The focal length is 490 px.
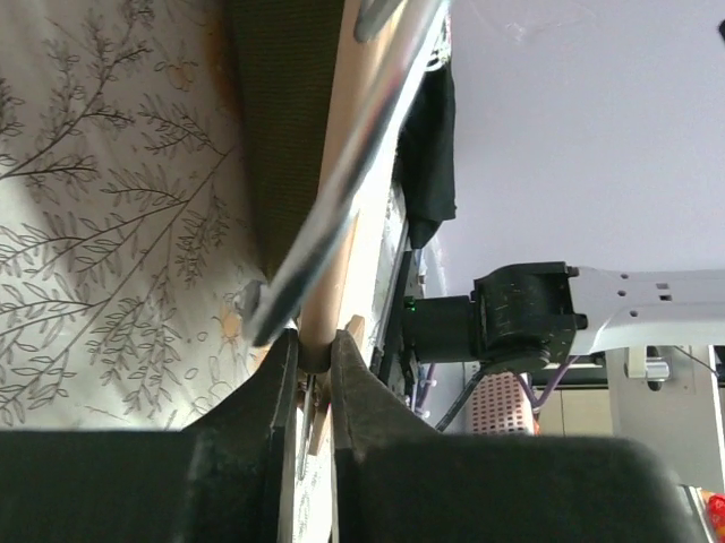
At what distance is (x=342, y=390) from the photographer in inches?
3.72

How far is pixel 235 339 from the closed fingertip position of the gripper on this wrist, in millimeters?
71

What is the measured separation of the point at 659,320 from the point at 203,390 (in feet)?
1.16

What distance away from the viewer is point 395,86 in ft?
0.34

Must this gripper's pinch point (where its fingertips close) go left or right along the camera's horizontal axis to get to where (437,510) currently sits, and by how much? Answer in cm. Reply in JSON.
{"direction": "right", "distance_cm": 1.9}

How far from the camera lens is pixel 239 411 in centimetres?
8.3

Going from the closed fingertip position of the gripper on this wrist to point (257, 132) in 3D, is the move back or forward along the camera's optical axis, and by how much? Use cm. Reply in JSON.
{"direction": "forward", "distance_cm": 6.3}

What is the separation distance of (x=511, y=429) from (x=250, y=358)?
2.099 feet

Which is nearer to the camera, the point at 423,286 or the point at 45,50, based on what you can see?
the point at 45,50

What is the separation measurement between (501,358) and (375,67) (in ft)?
1.16

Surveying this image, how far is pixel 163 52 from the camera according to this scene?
0.589 ft

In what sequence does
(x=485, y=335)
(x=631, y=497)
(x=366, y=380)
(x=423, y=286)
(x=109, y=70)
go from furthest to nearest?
(x=423, y=286) → (x=485, y=335) → (x=109, y=70) → (x=366, y=380) → (x=631, y=497)

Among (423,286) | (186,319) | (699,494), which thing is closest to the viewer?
(186,319)

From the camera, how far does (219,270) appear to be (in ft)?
0.65

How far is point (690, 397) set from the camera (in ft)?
3.11

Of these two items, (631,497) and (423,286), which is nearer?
(631,497)

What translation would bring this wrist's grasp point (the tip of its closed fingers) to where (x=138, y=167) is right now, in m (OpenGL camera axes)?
(-0.061, 0.056, -0.012)

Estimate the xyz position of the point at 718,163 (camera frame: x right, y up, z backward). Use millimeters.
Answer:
(447, 136, -647)

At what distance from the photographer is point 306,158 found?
0.20 metres

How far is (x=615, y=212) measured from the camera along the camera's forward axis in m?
0.71

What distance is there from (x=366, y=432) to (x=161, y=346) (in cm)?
11.0

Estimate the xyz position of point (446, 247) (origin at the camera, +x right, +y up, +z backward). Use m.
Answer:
(0.132, 0.038, -0.790)

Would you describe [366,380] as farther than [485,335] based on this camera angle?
No

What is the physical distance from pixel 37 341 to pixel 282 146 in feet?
0.41

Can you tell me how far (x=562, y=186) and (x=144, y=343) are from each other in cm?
66.5

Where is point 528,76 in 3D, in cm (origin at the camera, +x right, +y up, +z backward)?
(20.6, 24.5, -62.8)

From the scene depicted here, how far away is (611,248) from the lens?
74.1cm
